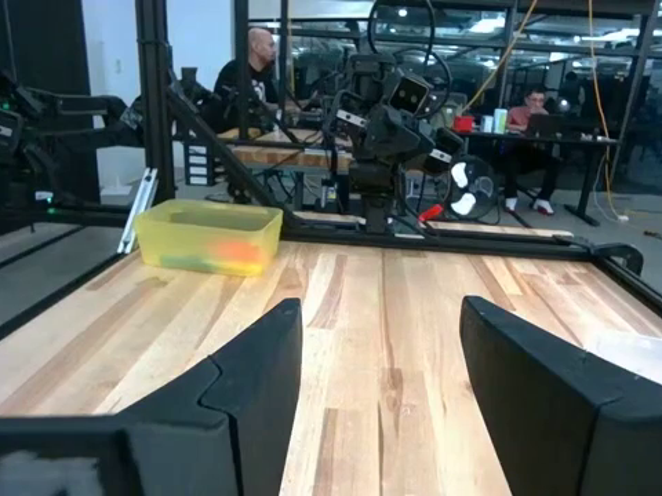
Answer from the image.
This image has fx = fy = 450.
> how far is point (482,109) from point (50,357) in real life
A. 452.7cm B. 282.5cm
A
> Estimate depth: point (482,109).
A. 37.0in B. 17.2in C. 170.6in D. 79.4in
C
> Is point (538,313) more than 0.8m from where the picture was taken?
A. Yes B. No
B
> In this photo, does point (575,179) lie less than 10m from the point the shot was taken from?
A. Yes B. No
A
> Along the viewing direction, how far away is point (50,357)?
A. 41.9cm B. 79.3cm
A
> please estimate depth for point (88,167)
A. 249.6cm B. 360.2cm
B
